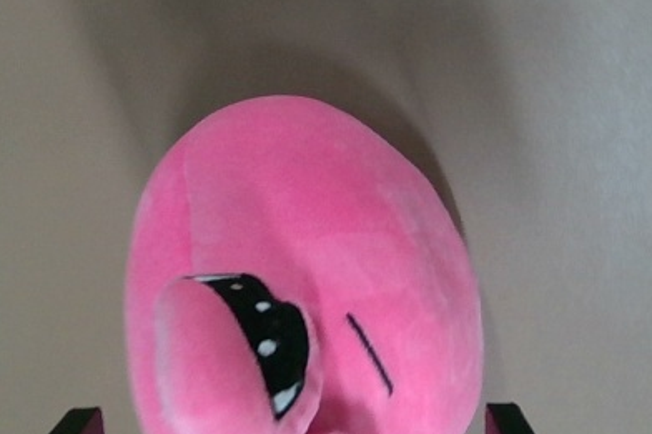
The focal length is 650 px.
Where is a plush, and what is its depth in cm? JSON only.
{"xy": [306, 321], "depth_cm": 20.2}
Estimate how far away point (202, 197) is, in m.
0.244
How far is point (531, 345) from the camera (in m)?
0.336
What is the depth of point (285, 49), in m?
0.336
